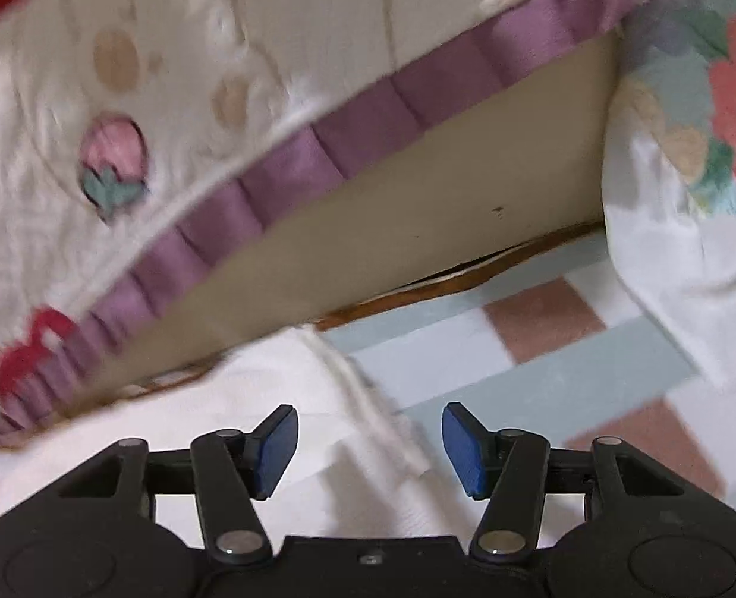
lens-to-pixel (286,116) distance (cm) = 27.2
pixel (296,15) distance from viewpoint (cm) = 24.0
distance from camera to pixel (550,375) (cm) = 23.2
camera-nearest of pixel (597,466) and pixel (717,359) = pixel (597,466)
